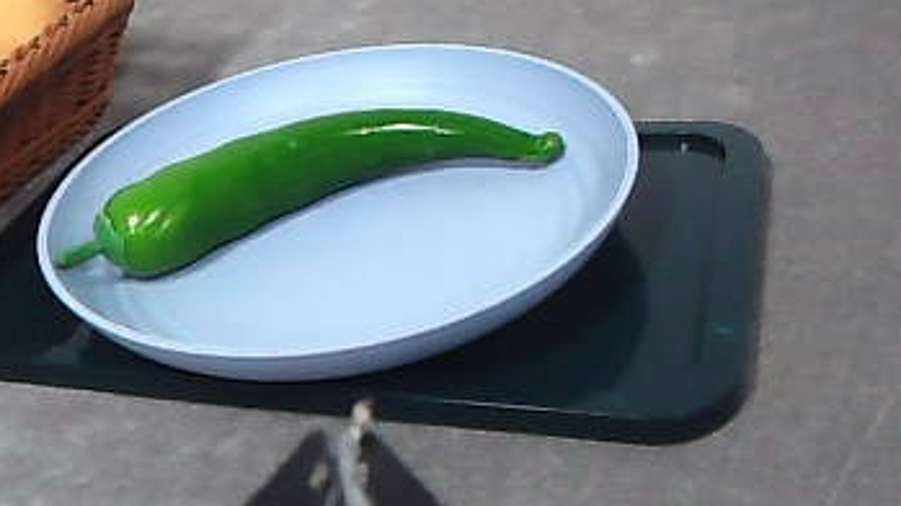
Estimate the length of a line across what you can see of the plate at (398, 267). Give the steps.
Physical span ≈ 18.9 cm
Edge pixels: (44, 272), (636, 154)
Span in pixels = √((636 - 44)² + (272 - 154)²) = 604 px
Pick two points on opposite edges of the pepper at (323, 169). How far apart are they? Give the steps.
Physical span ≈ 14.4 cm
Edge pixels: (94, 236), (494, 121)
Span in pixels = √((494 - 94)² + (236 - 121)²) = 416 px
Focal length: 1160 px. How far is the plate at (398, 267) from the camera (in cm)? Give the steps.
Depth = focal length × physical span / span in pixels = 1160 × 18.9 / 604 = 36.3 cm
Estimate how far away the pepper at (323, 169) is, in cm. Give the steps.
Depth = focal length × physical span / span in pixels = 1160 × 14.4 / 416 = 40.2 cm
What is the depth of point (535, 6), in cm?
55.3
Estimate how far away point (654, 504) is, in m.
0.28
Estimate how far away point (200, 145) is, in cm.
44.5
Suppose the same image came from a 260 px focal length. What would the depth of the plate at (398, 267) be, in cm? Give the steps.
Depth = focal length × physical span / span in pixels = 260 × 18.9 / 604 = 8.1 cm
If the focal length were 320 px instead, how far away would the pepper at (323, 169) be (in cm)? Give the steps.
Depth = focal length × physical span / span in pixels = 320 × 14.4 / 416 = 11.1 cm
